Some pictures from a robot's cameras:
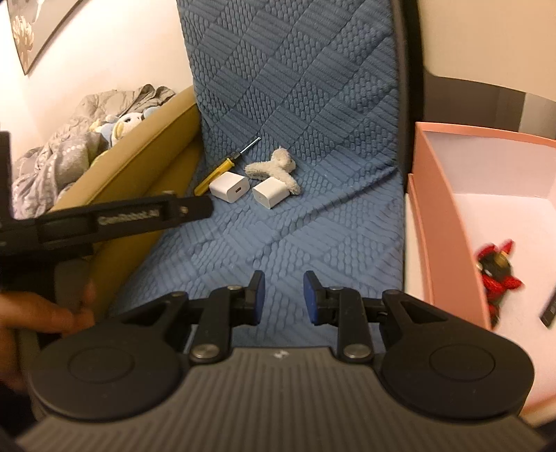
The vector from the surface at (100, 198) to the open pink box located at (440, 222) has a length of 39cm.
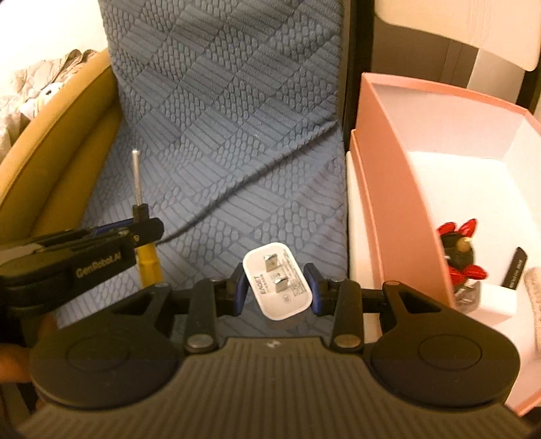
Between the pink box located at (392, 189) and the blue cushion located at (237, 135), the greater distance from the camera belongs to the blue cushion.
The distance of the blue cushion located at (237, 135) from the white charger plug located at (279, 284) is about 28cm.
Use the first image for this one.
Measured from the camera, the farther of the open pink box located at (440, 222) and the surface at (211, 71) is the surface at (211, 71).
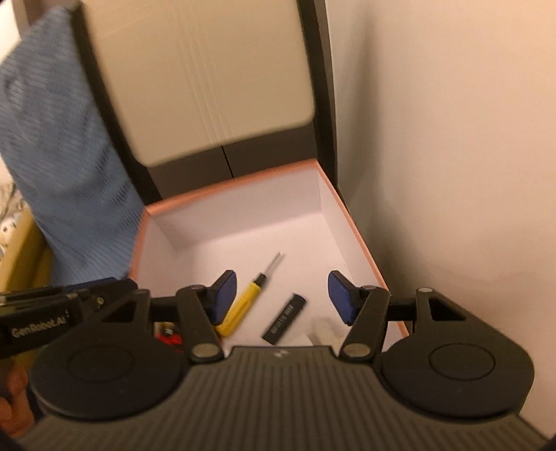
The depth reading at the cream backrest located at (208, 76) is 30cm.
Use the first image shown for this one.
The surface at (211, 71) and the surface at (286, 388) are 45cm apart.
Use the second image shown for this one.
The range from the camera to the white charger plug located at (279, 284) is 11cm.
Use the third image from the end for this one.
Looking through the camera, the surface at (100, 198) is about 28cm away.
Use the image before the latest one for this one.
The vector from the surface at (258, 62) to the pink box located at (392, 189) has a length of 24cm.
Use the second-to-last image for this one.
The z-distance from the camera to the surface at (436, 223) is 25cm.
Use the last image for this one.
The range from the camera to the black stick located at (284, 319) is 33cm.
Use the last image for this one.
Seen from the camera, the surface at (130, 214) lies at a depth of 44cm.
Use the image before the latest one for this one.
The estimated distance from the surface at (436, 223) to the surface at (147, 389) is 30cm.
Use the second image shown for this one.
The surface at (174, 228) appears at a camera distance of 28cm.
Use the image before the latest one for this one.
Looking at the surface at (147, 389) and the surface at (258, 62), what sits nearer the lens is the surface at (147, 389).
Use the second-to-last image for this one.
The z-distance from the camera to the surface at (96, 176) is 32cm.
